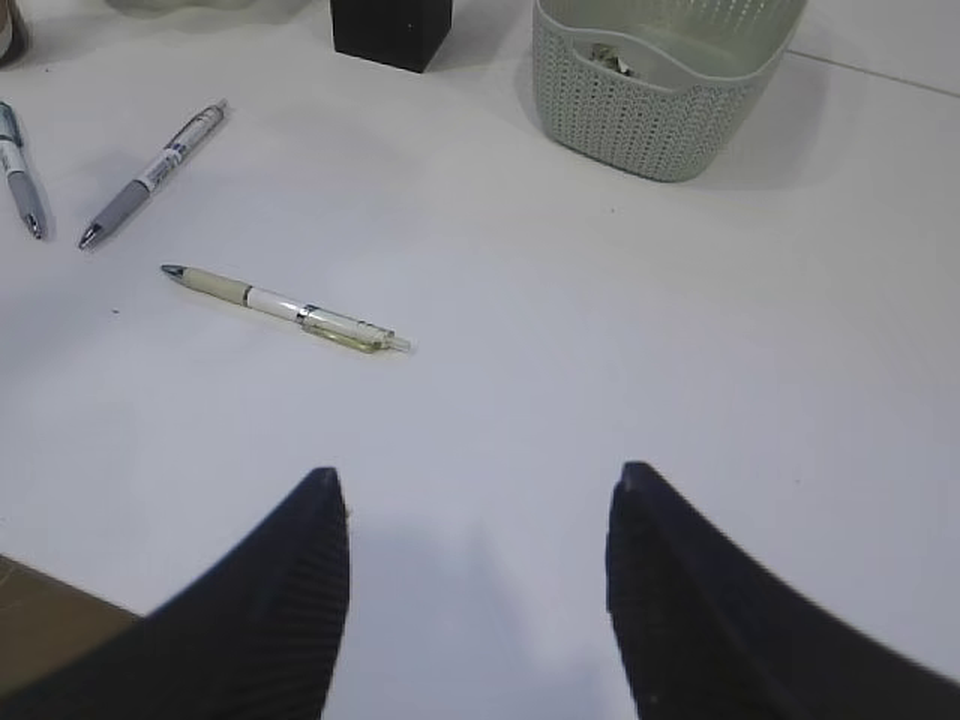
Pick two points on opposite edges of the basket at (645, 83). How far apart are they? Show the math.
Physical size ≈ 14.1 cm
Opposite edges: (536, 90), (761, 90)
Size in pixels = 761 - 536 = 225 px
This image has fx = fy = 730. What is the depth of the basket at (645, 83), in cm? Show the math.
Depth = focal length × physical size / size in pixels = 730 × 14.1 / 225 = 45.7 cm
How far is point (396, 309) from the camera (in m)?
0.420
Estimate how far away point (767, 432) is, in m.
0.389
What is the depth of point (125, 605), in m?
0.317
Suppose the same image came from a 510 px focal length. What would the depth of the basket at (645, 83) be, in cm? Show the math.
Depth = focal length × physical size / size in pixels = 510 × 14.1 / 225 = 32.0 cm
